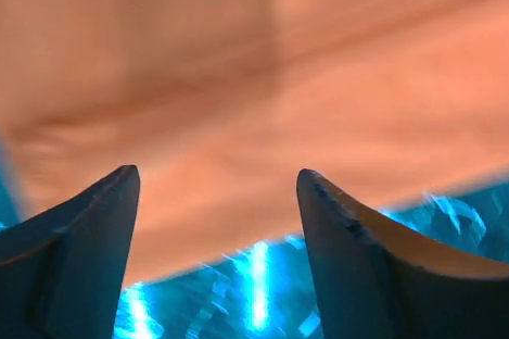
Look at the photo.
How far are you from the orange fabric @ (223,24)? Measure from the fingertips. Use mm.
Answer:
62
